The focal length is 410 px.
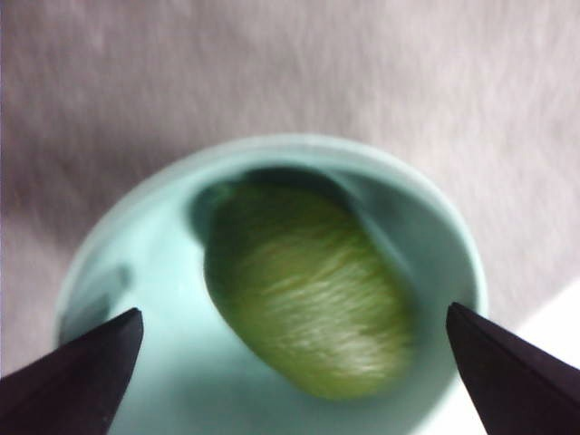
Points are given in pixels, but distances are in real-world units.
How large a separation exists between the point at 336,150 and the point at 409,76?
0.121 ft

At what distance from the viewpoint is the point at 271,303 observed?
123 mm

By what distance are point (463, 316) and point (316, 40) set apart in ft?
0.32

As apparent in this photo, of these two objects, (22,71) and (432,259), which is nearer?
(22,71)

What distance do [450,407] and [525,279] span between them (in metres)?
0.08

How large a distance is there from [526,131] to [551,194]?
0.03 metres

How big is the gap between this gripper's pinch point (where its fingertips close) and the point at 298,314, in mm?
1

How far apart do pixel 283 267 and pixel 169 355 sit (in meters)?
0.06

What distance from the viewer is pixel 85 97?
0.13 meters

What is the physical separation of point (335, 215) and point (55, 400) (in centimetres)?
8.7

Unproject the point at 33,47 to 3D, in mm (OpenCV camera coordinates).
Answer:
(-80, -52, 125)

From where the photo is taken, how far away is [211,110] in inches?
5.53

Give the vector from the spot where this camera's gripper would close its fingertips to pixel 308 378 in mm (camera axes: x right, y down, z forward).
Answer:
(3, 22, 10)

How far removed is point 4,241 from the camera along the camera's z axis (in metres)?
0.14

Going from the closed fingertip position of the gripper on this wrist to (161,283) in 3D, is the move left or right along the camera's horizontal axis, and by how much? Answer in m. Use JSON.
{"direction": "left", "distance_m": 0.051}

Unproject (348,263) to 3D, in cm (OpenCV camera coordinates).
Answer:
(1.6, 1.4, 12.5)

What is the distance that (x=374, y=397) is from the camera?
0.14m

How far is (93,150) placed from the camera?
0.14m

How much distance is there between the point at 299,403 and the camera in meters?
0.16

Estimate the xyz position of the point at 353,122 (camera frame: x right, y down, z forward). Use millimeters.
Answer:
(21, -35, 151)

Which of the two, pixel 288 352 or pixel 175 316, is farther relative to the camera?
pixel 175 316

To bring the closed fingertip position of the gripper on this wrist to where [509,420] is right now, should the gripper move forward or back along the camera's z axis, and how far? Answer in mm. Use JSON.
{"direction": "back", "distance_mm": 31}

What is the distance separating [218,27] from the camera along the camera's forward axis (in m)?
0.13

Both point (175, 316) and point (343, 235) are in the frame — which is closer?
point (343, 235)

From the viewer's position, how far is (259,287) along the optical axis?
12.3cm
